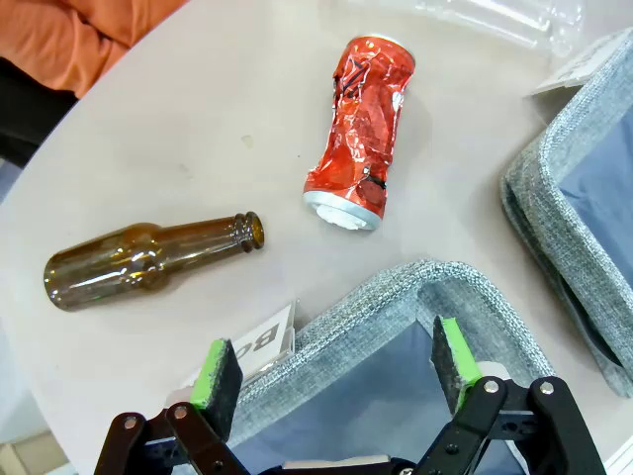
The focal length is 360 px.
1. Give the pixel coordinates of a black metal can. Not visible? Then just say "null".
null
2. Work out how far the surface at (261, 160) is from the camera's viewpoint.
0.269 m
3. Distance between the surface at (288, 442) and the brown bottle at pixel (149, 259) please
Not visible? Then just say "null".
0.168 m
